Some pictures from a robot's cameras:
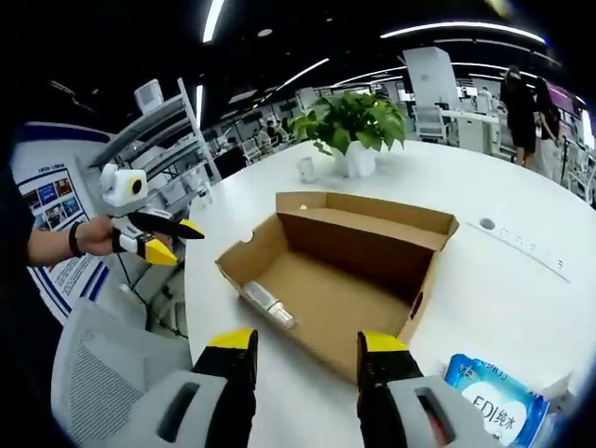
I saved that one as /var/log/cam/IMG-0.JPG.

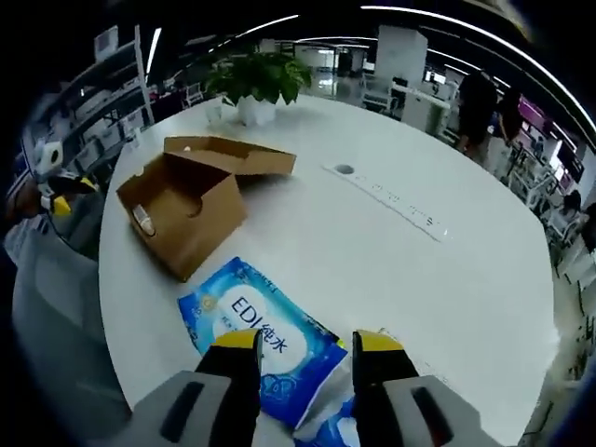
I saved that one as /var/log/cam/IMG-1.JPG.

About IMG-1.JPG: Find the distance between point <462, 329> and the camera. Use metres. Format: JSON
{"value_m": 0.196}

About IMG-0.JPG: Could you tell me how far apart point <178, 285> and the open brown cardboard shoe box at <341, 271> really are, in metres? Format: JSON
{"value_m": 1.942}

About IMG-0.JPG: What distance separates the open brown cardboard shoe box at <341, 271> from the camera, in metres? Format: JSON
{"value_m": 0.325}

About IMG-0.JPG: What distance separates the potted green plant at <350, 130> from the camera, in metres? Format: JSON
{"value_m": 0.495}

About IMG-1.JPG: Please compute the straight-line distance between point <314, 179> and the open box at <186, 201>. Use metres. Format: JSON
{"value_m": 0.278}

